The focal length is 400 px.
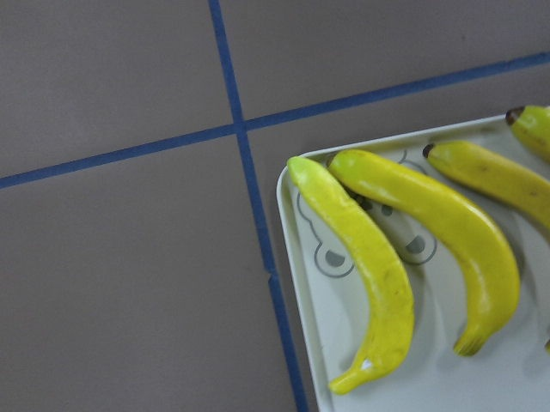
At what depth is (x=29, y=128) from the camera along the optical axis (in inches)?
15.19

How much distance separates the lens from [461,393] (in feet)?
1.078

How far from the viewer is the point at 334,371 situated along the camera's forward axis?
34.1cm

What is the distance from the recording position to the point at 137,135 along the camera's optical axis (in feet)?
1.221

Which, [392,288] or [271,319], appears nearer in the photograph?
[392,288]

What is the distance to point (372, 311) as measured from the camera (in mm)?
316

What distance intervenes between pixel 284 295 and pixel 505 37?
29.0cm

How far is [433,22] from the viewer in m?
0.344

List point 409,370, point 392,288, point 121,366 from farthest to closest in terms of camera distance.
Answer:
1. point 121,366
2. point 409,370
3. point 392,288

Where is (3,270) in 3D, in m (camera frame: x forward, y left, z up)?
(0.384, 0.262, -0.060)

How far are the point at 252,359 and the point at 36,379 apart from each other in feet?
0.684

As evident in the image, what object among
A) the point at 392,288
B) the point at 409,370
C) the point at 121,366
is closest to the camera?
the point at 392,288

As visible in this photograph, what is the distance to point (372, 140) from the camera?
338 millimetres

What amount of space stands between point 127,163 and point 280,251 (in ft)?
0.540

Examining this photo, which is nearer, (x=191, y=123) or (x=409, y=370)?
(x=409, y=370)

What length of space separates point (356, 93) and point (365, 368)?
22.9 centimetres

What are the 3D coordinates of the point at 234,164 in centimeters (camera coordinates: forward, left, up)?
(36.1, 3.7, 4.0)

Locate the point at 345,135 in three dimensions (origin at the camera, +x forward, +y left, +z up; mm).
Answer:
(350, -62, 64)

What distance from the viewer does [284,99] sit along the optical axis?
35.7 cm

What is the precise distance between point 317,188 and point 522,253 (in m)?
0.179

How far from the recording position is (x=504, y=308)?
299 mm

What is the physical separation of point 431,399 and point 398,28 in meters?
0.317
